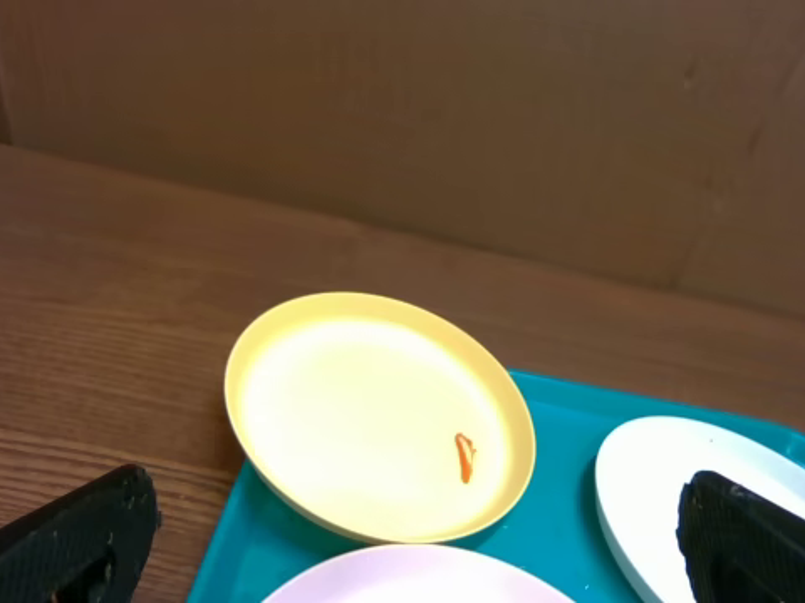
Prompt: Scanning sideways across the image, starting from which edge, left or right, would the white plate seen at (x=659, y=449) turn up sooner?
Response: right

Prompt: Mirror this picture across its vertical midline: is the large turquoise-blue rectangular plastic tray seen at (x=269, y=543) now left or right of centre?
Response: right

